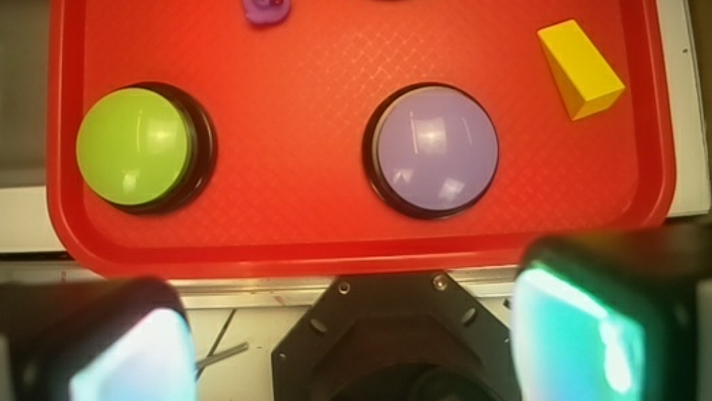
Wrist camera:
Q: Moving a pointer leftward across the image, is the purple duck reached after the purple button at (x=432, y=147)?
A) yes
B) no
A: A)
Q: If a gradient fades the image to black at its top edge, which of the purple button at (x=432, y=147) or the purple duck would be dimmed more?
A) the purple button
B) the purple duck
A: B)
Q: If the items were listed from top to bottom as they appear in the image, would the purple duck come after the purple button at (x=432, y=147)?
A) yes
B) no
A: B)
